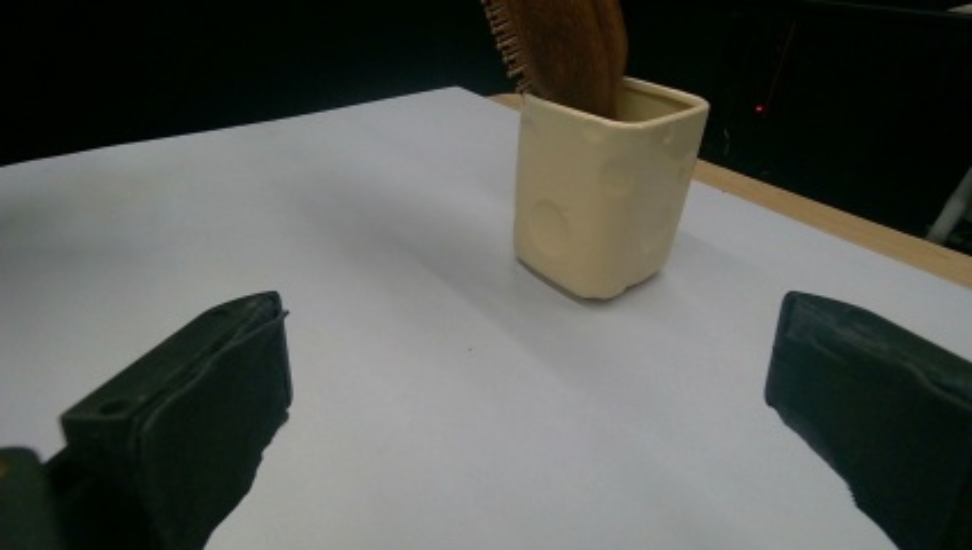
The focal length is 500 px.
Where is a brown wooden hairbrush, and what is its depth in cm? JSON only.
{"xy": [562, 37], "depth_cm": 25.3}
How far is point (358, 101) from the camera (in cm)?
69.7
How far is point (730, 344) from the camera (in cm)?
27.0
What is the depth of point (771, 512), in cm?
19.2
